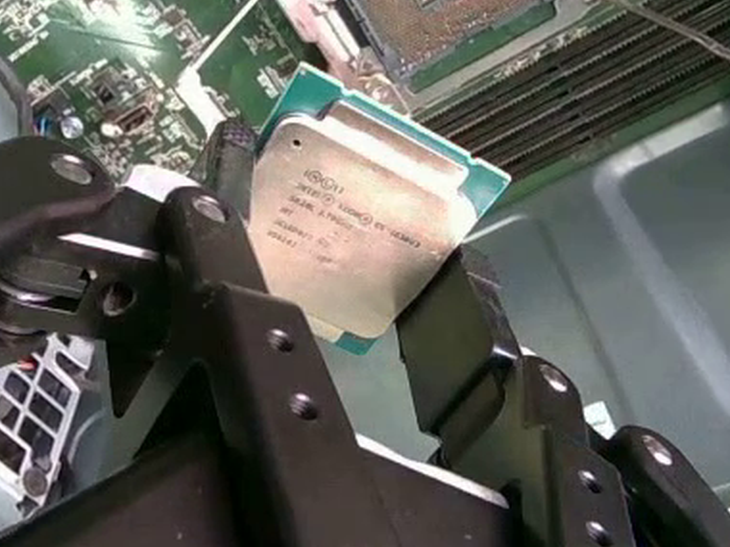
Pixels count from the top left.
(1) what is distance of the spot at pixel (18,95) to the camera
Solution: Roughly 24 cm
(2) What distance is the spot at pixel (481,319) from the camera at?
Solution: Roughly 14 cm
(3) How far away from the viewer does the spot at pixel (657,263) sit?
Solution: Roughly 24 cm
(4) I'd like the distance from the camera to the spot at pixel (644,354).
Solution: Roughly 22 cm
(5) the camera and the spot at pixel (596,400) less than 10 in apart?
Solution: Yes
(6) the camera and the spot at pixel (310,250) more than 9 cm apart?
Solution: Yes
